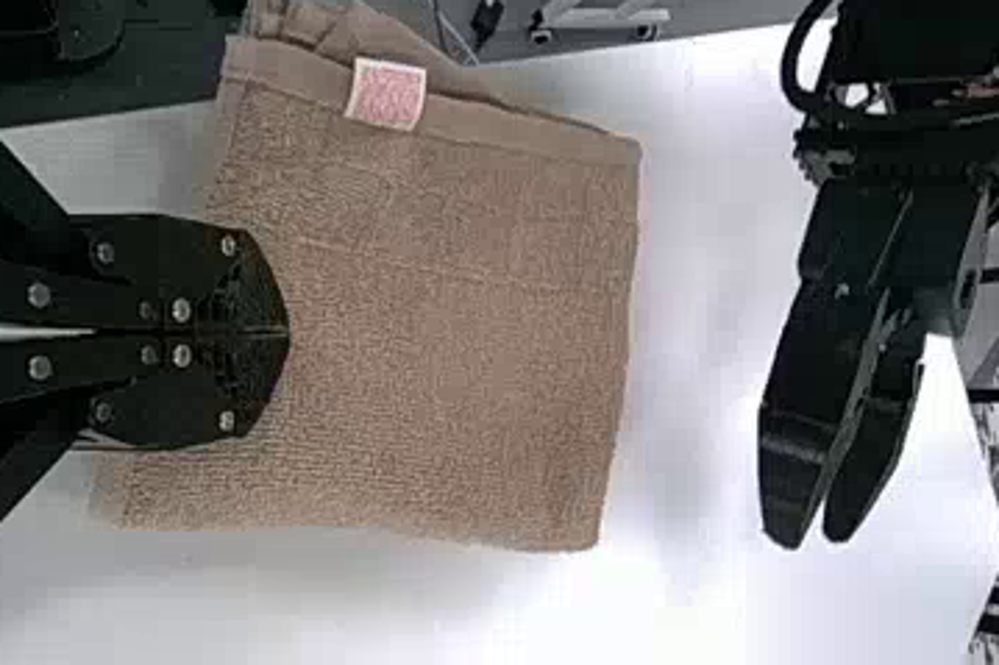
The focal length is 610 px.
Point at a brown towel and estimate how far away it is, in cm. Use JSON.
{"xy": [446, 232], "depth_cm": 25.4}
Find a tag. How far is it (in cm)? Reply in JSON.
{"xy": [388, 90], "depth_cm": 24.1}
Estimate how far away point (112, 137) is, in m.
0.206
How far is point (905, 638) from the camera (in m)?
0.492
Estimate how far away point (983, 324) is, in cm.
319.8
